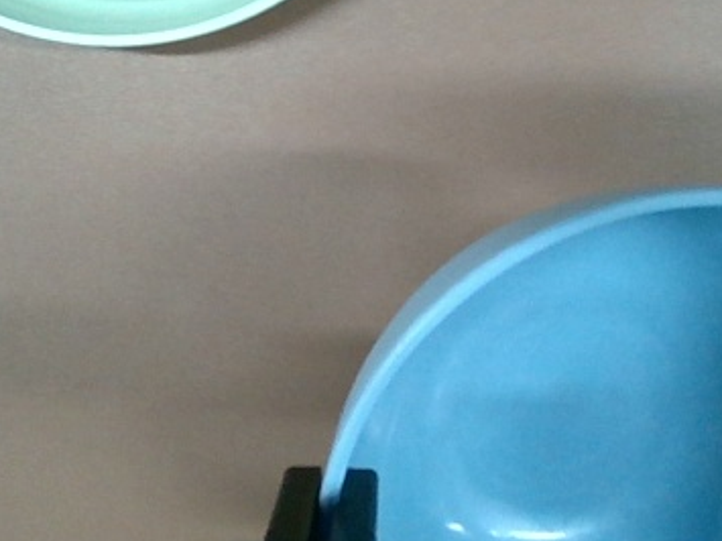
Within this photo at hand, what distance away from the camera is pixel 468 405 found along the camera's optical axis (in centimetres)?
18.5

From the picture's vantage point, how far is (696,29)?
240 mm

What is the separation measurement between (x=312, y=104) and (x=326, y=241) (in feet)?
0.147

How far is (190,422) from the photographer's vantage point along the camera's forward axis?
283mm

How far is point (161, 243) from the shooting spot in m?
0.266

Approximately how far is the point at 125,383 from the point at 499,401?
0.491ft

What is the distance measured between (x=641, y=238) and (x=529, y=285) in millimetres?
25

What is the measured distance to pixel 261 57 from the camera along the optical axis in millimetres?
249

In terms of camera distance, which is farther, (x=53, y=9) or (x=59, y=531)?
(x=59, y=531)

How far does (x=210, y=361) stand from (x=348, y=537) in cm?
15.1

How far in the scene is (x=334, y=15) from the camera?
244mm

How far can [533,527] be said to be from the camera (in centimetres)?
19.4

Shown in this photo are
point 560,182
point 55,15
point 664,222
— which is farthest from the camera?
point 560,182

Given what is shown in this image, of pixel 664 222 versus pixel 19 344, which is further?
pixel 19 344

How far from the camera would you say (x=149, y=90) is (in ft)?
0.831

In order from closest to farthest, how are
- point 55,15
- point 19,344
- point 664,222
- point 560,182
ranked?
1. point 664,222
2. point 55,15
3. point 560,182
4. point 19,344

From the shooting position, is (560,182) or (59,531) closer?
(560,182)

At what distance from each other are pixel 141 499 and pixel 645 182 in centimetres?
21.0

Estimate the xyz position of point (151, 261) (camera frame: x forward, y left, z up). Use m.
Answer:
(0.268, 0.071, 0.003)

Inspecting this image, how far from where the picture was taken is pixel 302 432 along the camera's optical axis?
0.281 m

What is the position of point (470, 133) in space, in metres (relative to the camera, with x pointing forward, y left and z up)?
(0.252, -0.035, 0.044)

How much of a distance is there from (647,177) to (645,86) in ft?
0.096

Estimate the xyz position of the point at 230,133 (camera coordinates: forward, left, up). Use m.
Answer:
(0.255, 0.042, 0.045)
